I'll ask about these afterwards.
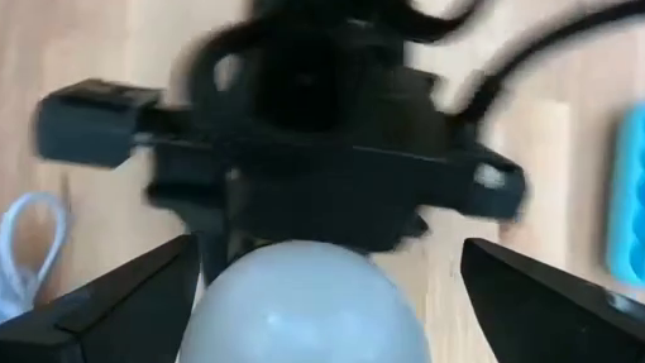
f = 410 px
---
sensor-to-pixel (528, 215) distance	25.3 centimetres
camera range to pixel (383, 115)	8.7 centimetres
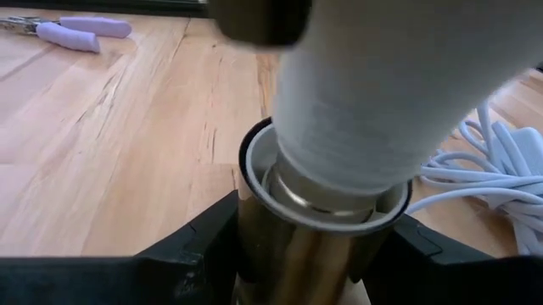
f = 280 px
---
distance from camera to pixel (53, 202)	14.4 centimetres
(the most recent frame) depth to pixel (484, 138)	16.3 centimetres
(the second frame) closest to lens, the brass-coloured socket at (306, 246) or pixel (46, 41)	The brass-coloured socket at (306, 246)
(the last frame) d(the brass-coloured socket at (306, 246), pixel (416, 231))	3.0 centimetres
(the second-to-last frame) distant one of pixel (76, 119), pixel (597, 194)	Pixel (597, 194)
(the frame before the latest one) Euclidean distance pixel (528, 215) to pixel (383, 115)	20.2 centimetres
